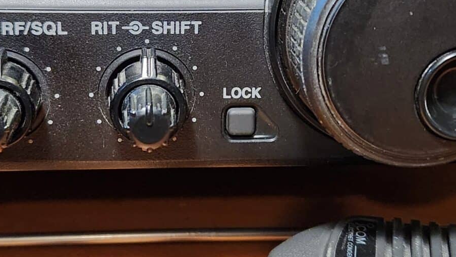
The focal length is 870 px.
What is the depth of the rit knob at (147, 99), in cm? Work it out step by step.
Edge pixels: (147, 48), (147, 150)
Actual span ≈ 2.1 cm
Span in pixels = 150 - 48 = 102 px
Depth = focal length × actual span / span in pixels = 870 × 2.1 / 102 = 17.9 cm
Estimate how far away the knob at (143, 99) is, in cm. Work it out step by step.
Edge pixels: (147, 48), (147, 151)
Actual span ≈ 2.1 cm
Span in pixels = 151 - 48 = 103 px
Depth = focal length × actual span / span in pixels = 870 × 2.1 / 103 = 17.7 cm
